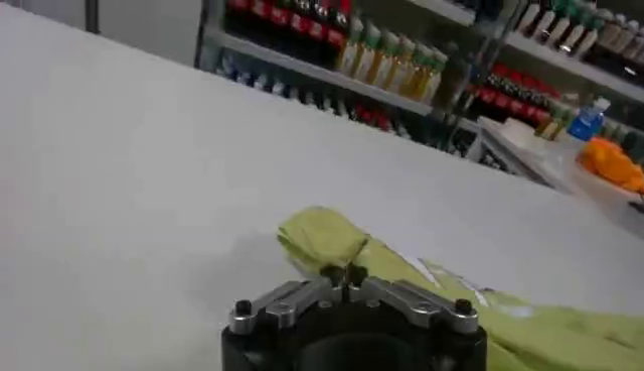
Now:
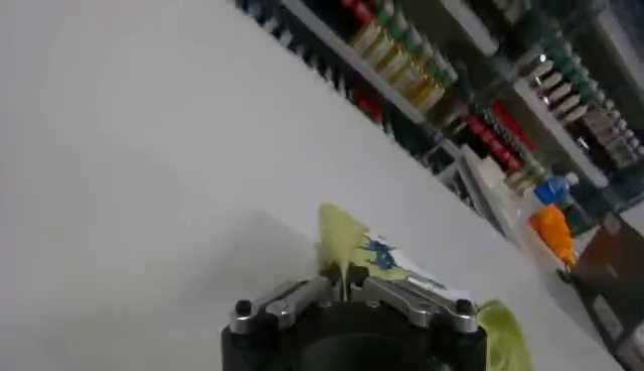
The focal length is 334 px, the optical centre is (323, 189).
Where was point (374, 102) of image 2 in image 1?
[378, 111]
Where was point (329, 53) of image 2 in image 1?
[321, 85]
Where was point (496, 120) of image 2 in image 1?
[505, 81]
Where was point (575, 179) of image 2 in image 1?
[606, 104]
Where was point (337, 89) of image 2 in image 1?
[338, 113]
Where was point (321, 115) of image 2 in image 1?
[308, 135]
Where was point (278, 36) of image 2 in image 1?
[270, 90]
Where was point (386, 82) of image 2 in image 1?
[381, 88]
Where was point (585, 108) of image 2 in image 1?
[594, 32]
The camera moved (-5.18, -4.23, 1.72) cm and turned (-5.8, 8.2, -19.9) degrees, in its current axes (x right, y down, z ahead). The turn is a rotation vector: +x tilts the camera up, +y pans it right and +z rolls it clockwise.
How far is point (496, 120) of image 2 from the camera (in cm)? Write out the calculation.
Match in image 1: (505, 81)
Lens distortion: small
Corrected for the turn = (505, 81) rotated by (5.8, -8.2, 19.9) degrees = (482, 111)
Parallax in x = 482 − 496 = -14 px
Pixels from centre = 482 − 323 = 159 px
Depth = (focal length × move right − pixels from centre × move ahead) ÷ parallax = (334 × (-5.18) − 159 × 1.72) ÷ (-14) = (-1730.12 − 273.48) ÷ (-14) = -2003.6 ÷ (-14) = 143.1 cm
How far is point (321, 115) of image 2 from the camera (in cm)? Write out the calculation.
Match in image 1: (308, 135)
Lens distortion: small
Corrected for the turn = (308, 135) rotated by (5.8, -8.2, 19.9) degrees = (286, 89)
Parallax in x = 286 − 321 = -35 px
Pixels from centre = 286 − 323 = -37 px
Depth = (focal length × move right − pixels from centre × move ahead) ÷ parallax = (334 × (-5.18) − (-37) × 1.72) ÷ (-35) = (-1730.12 − (-63.64)) ÷ (-35) = -1666.48 ÷ (-35) = 47.6 cm
